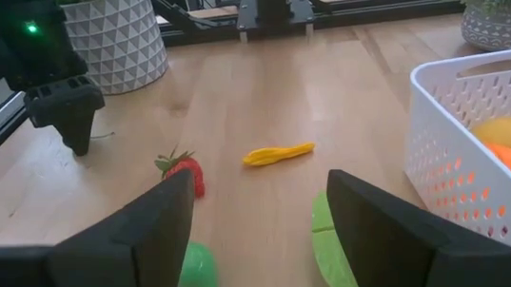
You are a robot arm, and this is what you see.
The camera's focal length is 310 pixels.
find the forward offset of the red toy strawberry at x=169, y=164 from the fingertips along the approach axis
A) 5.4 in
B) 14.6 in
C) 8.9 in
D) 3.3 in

A) 5.4 in

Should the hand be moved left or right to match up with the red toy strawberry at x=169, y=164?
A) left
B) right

A) left

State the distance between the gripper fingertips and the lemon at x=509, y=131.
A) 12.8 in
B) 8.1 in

B) 8.1 in

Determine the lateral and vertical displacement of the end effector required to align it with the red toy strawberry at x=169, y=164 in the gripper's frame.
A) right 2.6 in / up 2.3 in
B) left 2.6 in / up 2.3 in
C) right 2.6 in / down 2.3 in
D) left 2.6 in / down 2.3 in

D) left 2.6 in / down 2.3 in

